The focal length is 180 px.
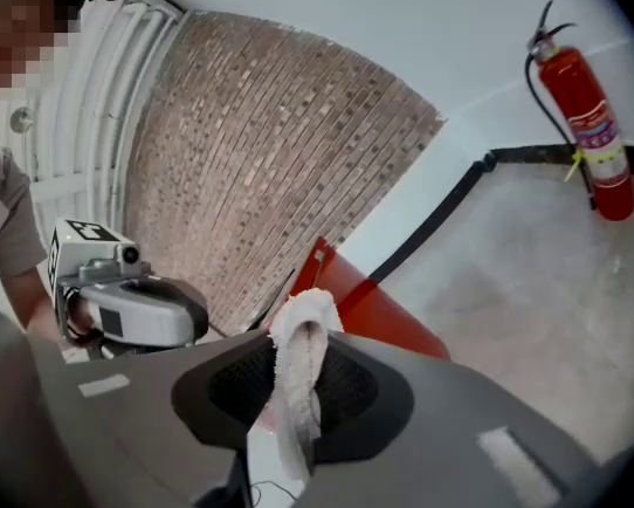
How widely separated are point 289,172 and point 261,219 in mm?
370

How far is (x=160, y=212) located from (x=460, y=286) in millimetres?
2196

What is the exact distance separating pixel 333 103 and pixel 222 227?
1.133m

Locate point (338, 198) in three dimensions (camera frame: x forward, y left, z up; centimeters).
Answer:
(101.8, -13.1, 32.8)

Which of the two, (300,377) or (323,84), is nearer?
(300,377)

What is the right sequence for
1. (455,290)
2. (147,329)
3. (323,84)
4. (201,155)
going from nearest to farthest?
(147,329) → (455,290) → (323,84) → (201,155)

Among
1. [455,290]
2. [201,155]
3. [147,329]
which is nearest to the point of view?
[147,329]

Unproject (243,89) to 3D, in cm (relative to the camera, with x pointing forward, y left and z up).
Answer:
(80.1, 44.1, 104.8)

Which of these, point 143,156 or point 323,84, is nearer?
point 323,84

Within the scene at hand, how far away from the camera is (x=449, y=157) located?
0.787 metres

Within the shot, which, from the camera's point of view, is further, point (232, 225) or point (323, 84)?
point (232, 225)

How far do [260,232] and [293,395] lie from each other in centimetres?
119.6

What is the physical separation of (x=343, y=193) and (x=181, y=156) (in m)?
1.274

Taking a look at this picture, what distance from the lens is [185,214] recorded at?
1.240 meters

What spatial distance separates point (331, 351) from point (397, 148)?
1.087 metres

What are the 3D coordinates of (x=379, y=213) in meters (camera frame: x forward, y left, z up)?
(1.001, -0.368, 0.232)

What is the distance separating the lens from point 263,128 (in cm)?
90.1

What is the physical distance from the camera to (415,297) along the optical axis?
77.3 centimetres

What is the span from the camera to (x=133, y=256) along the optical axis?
0.398ft

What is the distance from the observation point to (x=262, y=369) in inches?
3.21

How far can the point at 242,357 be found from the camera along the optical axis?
6.6 cm

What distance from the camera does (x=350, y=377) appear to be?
7.0 cm

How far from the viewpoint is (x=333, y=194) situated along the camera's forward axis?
1.013m
